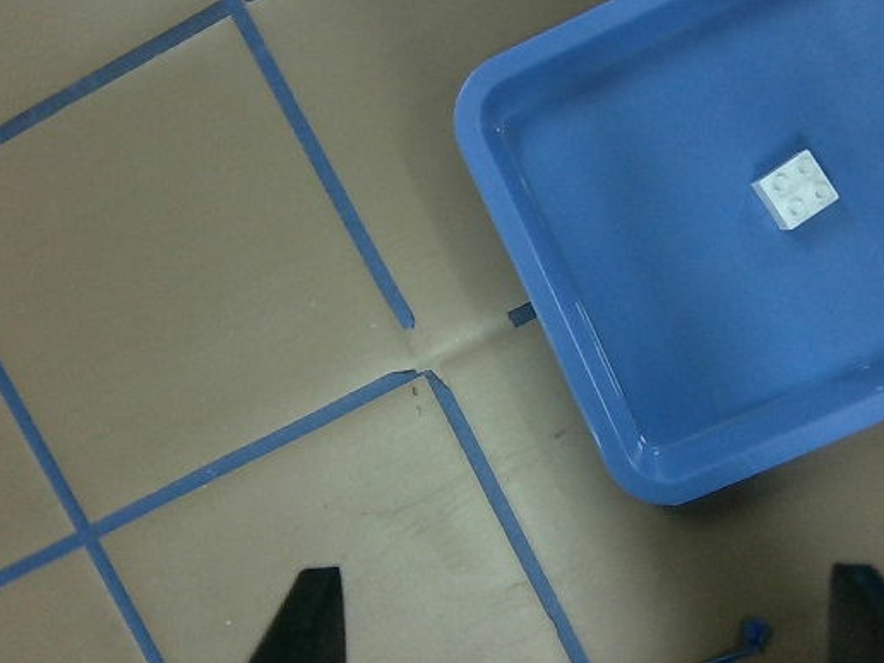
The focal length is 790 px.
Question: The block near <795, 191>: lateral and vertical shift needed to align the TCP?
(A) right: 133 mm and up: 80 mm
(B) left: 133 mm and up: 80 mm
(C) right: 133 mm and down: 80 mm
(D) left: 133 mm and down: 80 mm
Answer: (A)

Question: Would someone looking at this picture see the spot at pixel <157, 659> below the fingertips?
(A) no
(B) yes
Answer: (B)

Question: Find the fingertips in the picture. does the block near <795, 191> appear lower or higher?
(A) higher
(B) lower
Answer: (A)

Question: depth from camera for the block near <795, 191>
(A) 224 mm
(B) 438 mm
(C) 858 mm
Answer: (B)

